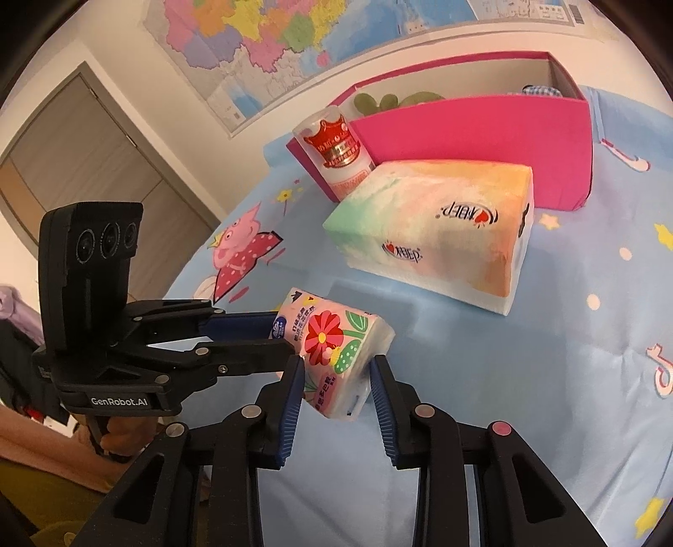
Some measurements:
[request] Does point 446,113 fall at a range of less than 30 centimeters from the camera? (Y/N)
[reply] Y
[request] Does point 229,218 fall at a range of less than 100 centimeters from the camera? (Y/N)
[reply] Y
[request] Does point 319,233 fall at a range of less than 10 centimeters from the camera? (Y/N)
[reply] N
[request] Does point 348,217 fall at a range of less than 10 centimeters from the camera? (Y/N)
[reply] N
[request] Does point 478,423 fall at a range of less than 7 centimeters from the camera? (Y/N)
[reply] N
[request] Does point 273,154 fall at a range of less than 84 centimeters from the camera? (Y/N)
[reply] Y
